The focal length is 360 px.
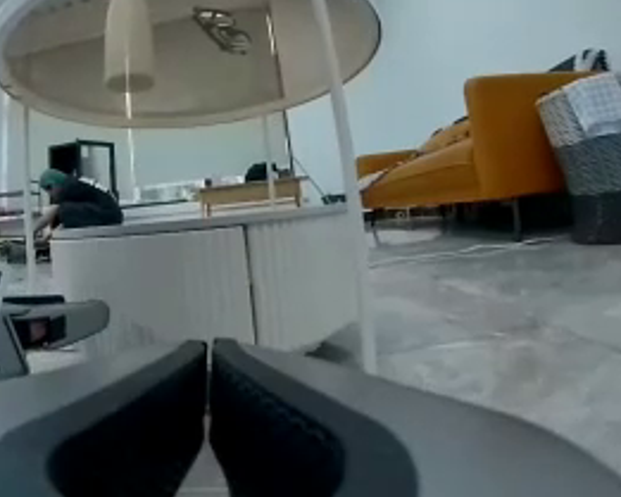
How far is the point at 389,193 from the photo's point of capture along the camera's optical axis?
2.031m

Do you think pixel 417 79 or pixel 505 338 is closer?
pixel 505 338

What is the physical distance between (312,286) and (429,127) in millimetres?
2612

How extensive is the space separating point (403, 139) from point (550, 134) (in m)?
2.293

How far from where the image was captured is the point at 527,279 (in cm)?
73.3

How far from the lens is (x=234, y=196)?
268.7 cm

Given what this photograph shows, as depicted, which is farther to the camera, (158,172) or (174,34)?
(158,172)

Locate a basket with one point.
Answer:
(615, 151)

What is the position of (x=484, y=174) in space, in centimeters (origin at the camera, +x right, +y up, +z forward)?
(55.4, 21.2, 111.6)

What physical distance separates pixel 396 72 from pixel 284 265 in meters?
3.140

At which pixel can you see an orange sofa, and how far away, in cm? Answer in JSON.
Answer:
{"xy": [503, 136], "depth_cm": 107.5}

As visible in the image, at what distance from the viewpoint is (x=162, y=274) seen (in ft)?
1.062

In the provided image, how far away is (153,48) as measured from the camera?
0.407 metres

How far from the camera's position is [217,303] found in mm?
340

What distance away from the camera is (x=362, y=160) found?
2.587 metres

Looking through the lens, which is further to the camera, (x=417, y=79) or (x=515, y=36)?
(x=417, y=79)

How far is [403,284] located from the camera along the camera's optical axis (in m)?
0.852

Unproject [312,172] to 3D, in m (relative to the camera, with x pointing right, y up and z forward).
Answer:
(0.036, 0.722, 3.435)

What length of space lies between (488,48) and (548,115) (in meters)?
1.136
